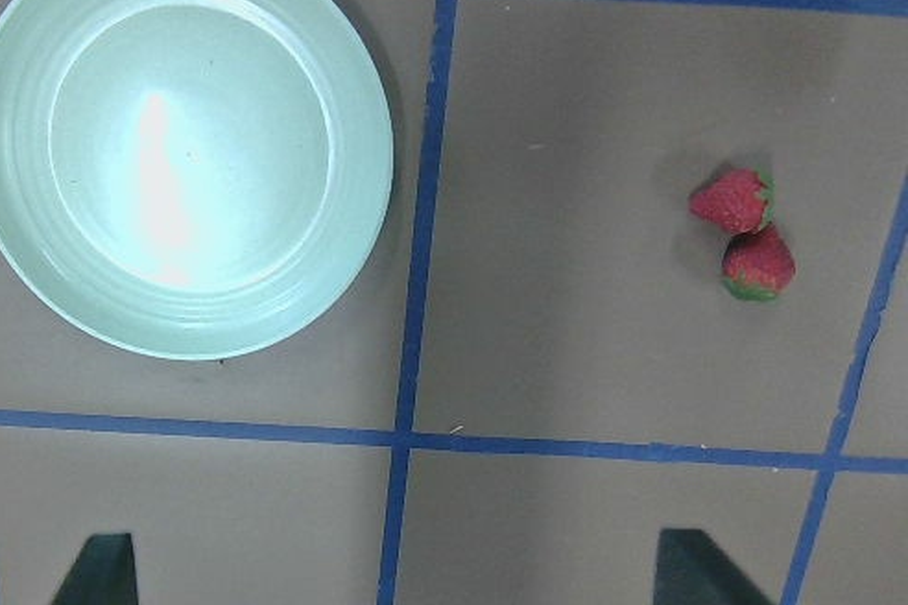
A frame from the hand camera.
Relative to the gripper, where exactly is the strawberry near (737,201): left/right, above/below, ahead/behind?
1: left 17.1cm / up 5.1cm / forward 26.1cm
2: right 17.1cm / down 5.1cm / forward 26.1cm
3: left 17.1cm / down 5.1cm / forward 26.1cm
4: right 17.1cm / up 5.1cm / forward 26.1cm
4
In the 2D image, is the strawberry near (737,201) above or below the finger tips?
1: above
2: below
1
